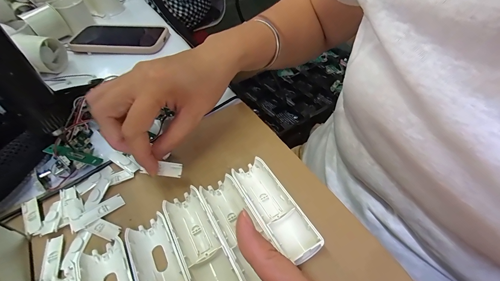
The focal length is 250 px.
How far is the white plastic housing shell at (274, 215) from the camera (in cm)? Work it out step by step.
Opposite edges: (240, 168), (310, 258)
Actual size across the line of sight ~ 9.8 cm
Size in pixels = sqrt((310 - 240)**2 + (258 - 168)**2) = 114 px
Distance = focal length * actual size / size in pixels = 250 * 9.8 / 114 = 21.5 cm
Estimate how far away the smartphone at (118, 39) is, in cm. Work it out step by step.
Opposite edges: (72, 38), (167, 40)
Actual size across the line of sight ~ 16.4 cm
Size in pixels = sqrt((167 - 72)**2 + (40 - 38)**2) = 95 px
Distance = focal length * actual size / size in pixels = 250 * 16.4 / 95 = 43.2 cm
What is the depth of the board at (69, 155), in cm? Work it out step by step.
Opposite edges: (46, 147), (102, 162)
Actual size across the line of sight ~ 5.9 cm
Size in pixels = sqrt((102 - 46)**2 + (162 - 147)**2) = 58 px
Distance = focal length * actual size / size in pixels = 250 * 5.9 / 58 = 25.4 cm
